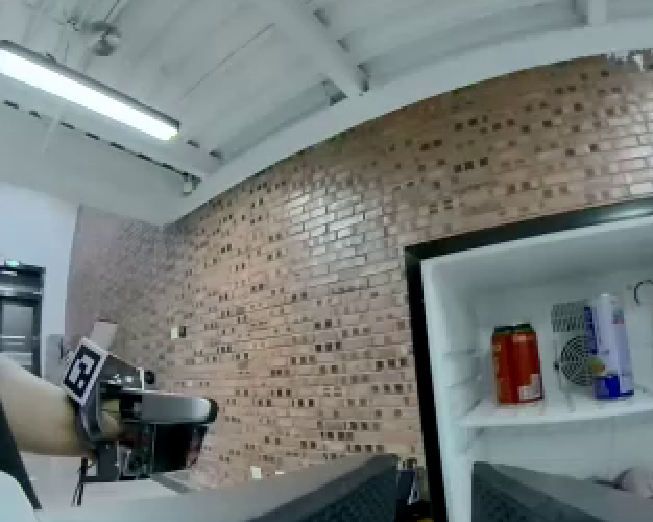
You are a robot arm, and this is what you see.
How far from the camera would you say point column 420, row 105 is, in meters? 1.770 m
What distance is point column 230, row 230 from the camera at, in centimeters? 269.4 cm
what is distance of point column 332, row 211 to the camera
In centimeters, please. 200.3 cm
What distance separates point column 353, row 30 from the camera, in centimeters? 185.4 cm
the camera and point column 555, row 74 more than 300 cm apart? No
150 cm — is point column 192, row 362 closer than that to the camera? No
